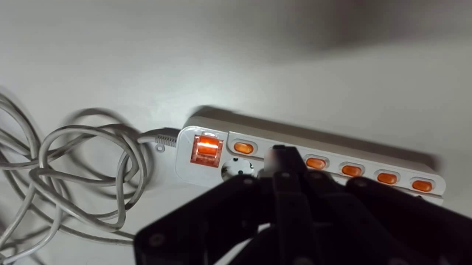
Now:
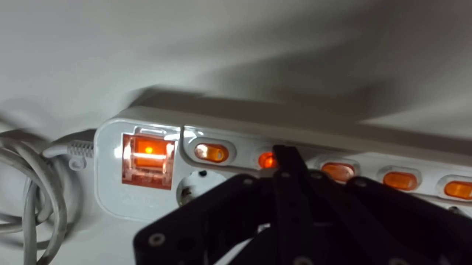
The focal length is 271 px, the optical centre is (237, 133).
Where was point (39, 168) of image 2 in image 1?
[136, 150]
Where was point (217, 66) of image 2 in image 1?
[250, 99]
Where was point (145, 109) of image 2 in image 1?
[205, 119]
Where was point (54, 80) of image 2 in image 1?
[150, 97]
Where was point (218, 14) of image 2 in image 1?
[255, 70]
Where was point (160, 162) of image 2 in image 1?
[214, 151]
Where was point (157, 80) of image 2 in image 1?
[212, 103]
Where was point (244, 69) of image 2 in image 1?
[266, 102]
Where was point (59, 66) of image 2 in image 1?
[154, 89]
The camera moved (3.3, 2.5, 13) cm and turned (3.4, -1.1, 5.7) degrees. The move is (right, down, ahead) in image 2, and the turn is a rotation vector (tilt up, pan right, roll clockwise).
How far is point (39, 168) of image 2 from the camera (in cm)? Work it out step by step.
Same point in image 1: (136, 150)
Lens distortion: small
Without the rotation = (136, 150) rotated by (-3.4, 1.1, -5.7) degrees = (144, 176)
Shift in x = 144 − 39 = 105 px
Pixels from centre = 144 − 237 = -93 px
Depth = (focal length × move right − pixels from centre × move ahead) / shift = (271 × 3.3 − (-93) × 13) / 105 = (894.3 − (-1209)) / 105 = 2103.3 / 105 = 20.0 cm
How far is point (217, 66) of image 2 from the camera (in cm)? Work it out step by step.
Same point in image 1: (250, 99)
Lens distortion: small
Without the rotation = (250, 99) rotated by (-3.4, 1.1, -5.7) degrees = (252, 114)
Shift in y = 114 − 66 = 48 px
Pixels from centre = 114 − 133 = -19 px
Depth = (focal length × move down − pixels from centre × move ahead) / shift = (271 × 2.5 − (-19) × 13) / 48 = (677.5 − (-247)) / 48 = 924.5 / 48 = 19.3 cm
